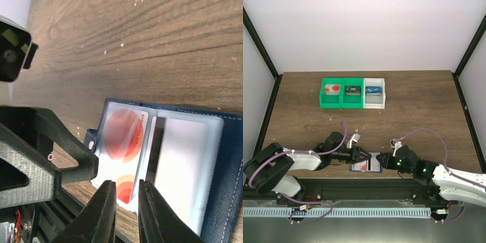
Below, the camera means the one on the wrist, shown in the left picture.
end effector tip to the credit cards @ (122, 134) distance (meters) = 0.10
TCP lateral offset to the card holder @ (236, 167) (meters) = right: 0.07
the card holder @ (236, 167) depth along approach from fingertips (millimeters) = 29
